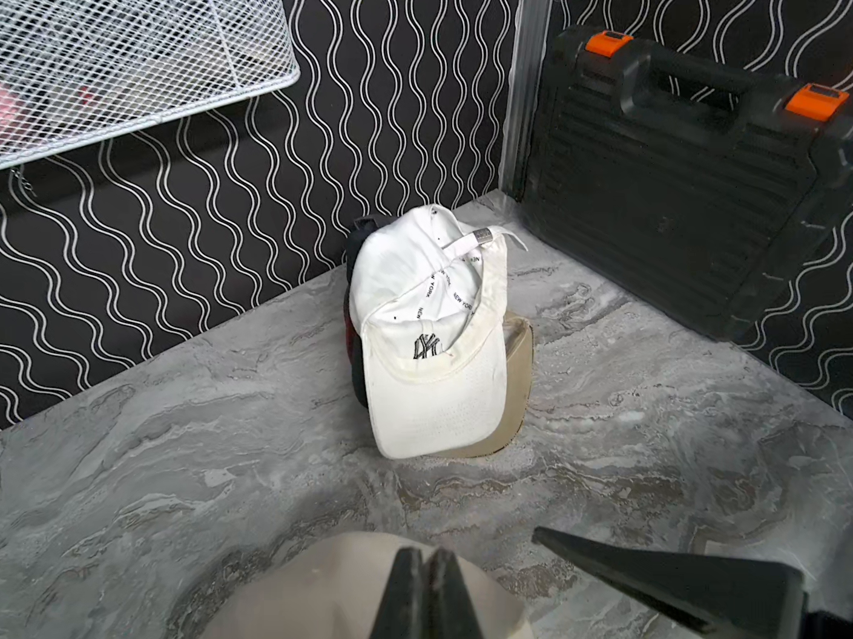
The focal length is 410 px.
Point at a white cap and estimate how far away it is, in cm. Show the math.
Pixel: (428, 288)
Endpoints: (428, 205), (428, 453)
Span in pixels = 453 - 205 = 248 px
Real span ~ 25.5 cm
Depth = focal length * real span / span in pixels = 410 * 25.5 / 248 = 42.2 cm
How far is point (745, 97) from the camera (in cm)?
40.4
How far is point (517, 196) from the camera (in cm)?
80.1
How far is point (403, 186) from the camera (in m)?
0.70
